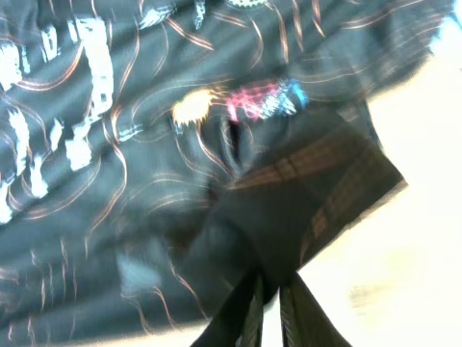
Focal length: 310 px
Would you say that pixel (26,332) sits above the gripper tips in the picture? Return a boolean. false
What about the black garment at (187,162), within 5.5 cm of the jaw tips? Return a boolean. false
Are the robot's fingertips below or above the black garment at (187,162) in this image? below
